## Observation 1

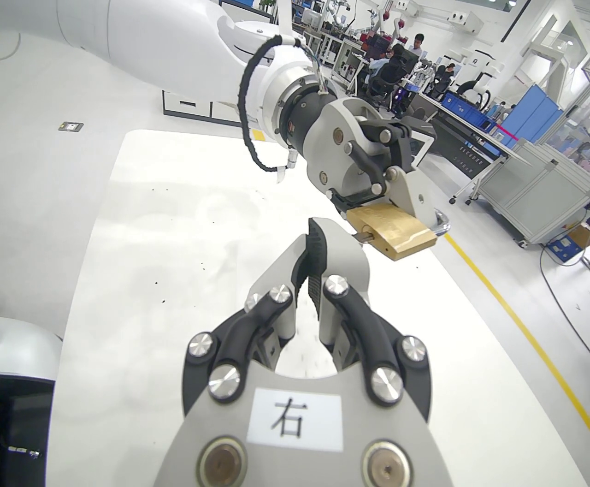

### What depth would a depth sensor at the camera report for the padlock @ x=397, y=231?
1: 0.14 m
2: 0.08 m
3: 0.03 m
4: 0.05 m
1

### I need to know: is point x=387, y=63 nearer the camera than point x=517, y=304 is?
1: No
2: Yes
1

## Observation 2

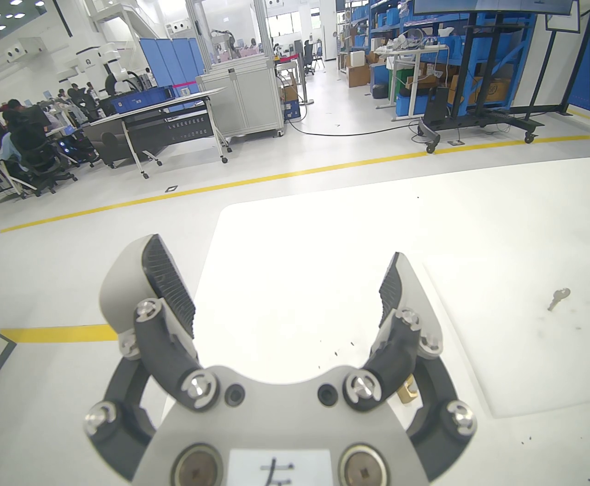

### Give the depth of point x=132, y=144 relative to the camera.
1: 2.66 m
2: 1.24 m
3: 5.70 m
1

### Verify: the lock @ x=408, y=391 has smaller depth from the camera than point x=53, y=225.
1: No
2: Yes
2

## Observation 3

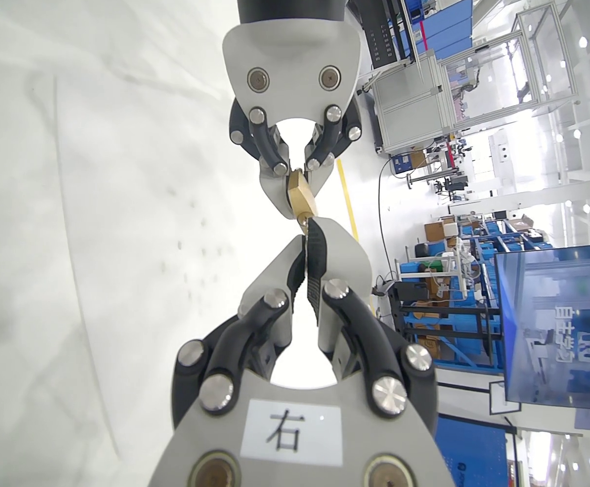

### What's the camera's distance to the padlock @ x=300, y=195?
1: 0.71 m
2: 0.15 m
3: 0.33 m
2

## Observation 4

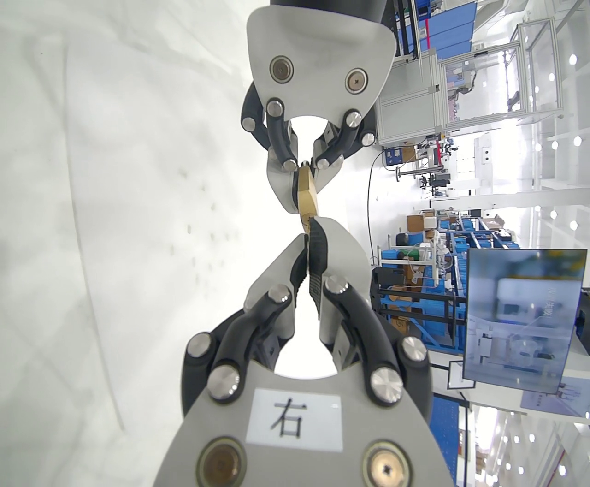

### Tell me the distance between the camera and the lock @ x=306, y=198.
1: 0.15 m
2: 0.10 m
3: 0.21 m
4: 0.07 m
1

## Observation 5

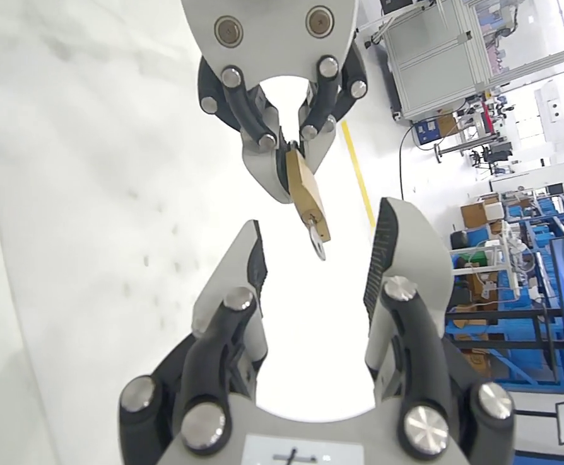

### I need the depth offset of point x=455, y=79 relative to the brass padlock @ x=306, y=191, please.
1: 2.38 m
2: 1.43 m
1

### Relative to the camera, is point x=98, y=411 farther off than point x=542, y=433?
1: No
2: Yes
1

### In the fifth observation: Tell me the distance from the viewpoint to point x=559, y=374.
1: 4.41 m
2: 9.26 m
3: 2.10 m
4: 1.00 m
3

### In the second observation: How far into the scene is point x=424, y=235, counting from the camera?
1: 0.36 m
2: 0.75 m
1

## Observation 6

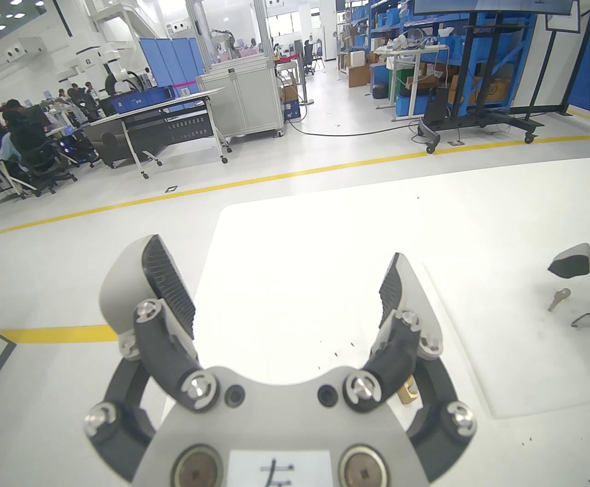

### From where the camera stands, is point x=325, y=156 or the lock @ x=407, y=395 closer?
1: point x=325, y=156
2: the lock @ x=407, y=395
2

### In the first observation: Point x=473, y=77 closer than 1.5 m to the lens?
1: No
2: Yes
1

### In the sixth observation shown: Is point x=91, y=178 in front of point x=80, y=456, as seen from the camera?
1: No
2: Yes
1

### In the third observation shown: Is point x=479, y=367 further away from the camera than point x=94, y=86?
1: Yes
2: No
1

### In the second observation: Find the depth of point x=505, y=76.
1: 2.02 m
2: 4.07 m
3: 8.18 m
1

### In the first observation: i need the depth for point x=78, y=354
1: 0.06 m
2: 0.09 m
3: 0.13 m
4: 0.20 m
4

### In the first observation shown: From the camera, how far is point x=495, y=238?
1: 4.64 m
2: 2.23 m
2

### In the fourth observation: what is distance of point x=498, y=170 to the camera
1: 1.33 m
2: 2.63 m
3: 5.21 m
3

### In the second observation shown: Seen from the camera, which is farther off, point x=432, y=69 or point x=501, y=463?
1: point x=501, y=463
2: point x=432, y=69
2

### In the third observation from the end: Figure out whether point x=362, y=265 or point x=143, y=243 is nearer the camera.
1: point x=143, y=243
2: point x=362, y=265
2

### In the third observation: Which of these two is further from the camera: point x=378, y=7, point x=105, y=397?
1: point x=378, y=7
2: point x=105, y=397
1

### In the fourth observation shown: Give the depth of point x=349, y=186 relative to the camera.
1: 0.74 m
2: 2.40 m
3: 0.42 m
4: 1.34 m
2

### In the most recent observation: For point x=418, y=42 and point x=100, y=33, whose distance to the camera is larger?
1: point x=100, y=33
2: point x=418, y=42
1

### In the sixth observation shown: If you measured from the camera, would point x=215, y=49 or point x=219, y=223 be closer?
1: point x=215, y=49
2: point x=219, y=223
2

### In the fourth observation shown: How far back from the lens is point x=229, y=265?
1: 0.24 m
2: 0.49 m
1

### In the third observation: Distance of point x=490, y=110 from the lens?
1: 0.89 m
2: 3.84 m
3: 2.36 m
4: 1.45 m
3

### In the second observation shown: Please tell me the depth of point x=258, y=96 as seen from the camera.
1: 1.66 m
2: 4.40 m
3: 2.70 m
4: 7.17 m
3

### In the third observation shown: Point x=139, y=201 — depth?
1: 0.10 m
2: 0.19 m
2

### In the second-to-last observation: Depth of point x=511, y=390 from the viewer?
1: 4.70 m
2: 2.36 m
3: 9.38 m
2

